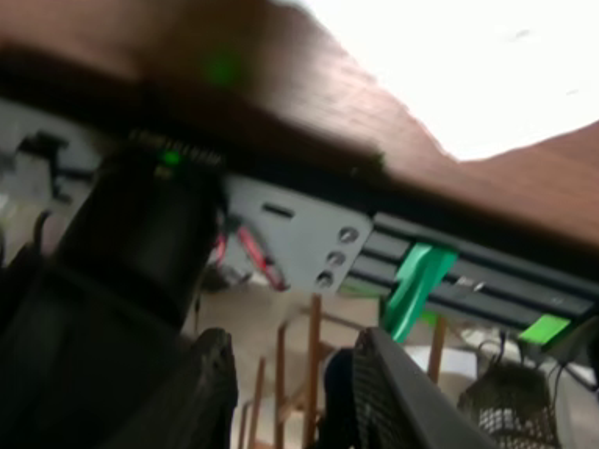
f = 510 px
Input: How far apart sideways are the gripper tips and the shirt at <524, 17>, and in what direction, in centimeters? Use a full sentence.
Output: The sideways correction needed to align the end effector with the shirt at <524, 17> is 8.5 centimetres right.
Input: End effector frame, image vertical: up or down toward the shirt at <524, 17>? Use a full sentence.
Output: For pointing at the shirt at <524, 17>, the required shift in the wrist image is up.
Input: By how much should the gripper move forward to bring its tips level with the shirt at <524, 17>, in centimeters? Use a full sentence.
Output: In the pointing direction, the distance still to close between the jaws and the shirt at <524, 17> is 12.1 centimetres.
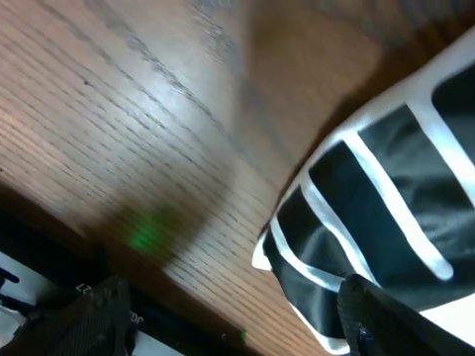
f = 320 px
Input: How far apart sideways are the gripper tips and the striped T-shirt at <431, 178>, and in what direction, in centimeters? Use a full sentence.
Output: The sideways correction needed to align the end effector with the striped T-shirt at <431, 178> is 7.8 centimetres right.
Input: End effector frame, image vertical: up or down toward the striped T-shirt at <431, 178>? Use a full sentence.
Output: For pointing at the striped T-shirt at <431, 178>, the required shift in the wrist image is up.
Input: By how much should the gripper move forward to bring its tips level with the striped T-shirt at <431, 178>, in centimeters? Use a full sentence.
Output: In the pointing direction, the distance still to close between the jaws and the striped T-shirt at <431, 178> is 4.3 centimetres.
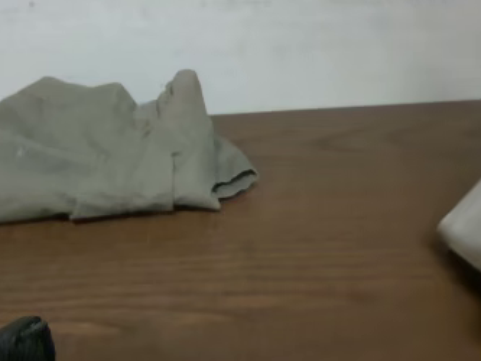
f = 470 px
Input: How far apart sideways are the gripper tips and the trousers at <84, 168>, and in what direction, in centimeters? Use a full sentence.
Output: The sideways correction needed to align the end effector with the trousers at <84, 168> is 17.2 centimetres left.
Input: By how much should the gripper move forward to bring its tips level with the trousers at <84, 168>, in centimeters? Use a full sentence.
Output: In the pointing direction, the distance still to close between the jaws and the trousers at <84, 168> is 30.9 centimetres.
